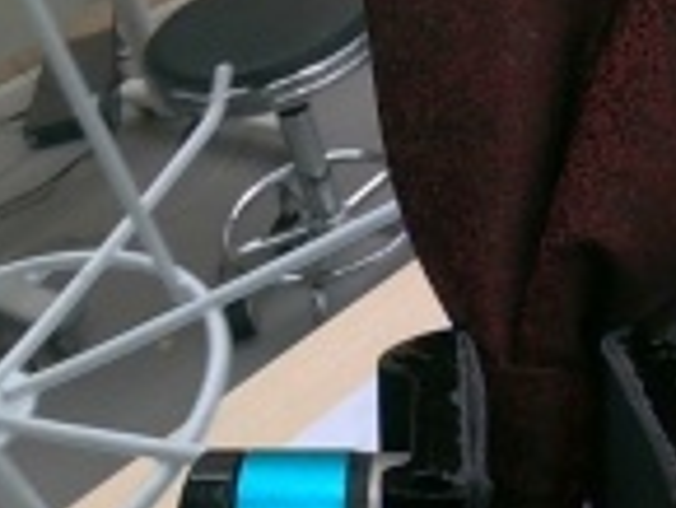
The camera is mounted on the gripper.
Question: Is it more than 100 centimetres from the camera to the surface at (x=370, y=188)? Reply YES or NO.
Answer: YES

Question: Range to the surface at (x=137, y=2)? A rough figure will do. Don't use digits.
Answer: one hundred ninety-nine centimetres

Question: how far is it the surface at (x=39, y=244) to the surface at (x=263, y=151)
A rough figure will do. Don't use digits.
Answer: forty-five centimetres

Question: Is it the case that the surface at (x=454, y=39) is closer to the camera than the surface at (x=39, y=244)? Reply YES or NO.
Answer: YES

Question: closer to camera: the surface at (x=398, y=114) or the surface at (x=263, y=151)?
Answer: the surface at (x=398, y=114)

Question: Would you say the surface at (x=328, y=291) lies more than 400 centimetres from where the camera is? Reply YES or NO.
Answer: NO

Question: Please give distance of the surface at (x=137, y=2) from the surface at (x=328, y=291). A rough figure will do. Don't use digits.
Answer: seventy-two centimetres

